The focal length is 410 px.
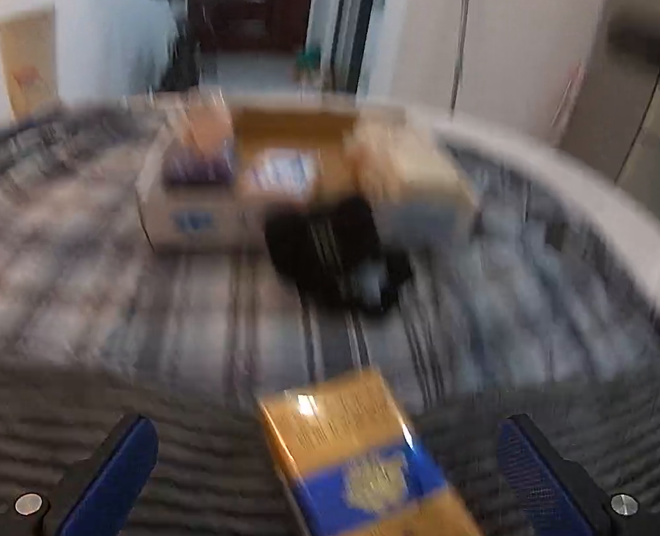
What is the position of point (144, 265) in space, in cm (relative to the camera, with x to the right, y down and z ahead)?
(-12.3, -0.3, 25.3)

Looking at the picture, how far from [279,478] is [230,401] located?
2.54 inches

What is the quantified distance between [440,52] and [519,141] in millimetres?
1081

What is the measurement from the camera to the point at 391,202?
10.60 inches

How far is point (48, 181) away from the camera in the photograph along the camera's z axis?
31.8cm

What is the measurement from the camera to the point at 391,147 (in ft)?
1.036

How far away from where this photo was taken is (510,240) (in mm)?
322

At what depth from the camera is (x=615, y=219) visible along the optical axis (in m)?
0.451

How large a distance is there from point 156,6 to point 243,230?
2.927 m

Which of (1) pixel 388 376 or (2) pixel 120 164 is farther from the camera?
(2) pixel 120 164

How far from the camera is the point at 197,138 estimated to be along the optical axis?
294mm

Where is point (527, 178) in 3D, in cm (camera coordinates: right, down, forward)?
(20.1, -9.5, 37.7)

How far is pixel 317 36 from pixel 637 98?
9.601 ft

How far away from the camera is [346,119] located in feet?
1.346

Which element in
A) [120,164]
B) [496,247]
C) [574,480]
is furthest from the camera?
[120,164]

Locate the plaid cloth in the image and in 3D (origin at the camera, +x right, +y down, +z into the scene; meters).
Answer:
(63,277), at (-0.181, 0.003, 0.236)

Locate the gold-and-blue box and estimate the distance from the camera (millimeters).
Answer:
(370,486), 125 millimeters

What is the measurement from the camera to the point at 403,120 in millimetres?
411

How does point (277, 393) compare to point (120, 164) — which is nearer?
point (277, 393)
